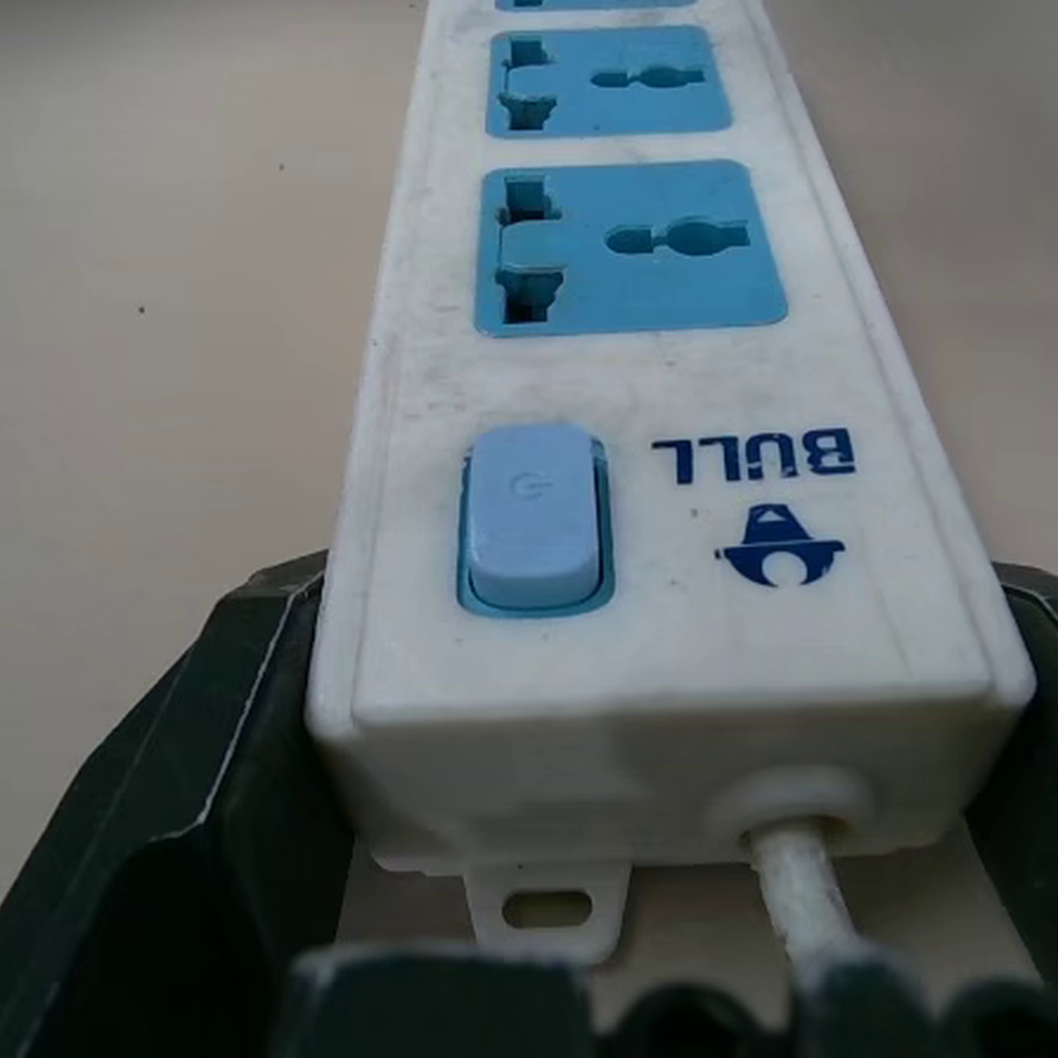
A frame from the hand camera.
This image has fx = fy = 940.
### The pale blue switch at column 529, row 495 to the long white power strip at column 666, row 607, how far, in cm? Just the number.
1.4

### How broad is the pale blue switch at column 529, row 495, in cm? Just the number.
1.0

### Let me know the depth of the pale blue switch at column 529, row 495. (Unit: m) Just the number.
0.074

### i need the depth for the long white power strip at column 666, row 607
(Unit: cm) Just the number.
7.1

